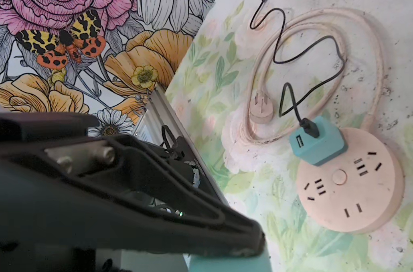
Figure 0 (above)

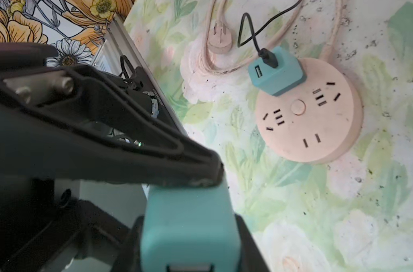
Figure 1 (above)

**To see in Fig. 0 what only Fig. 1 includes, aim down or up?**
down

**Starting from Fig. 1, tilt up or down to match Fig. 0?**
up

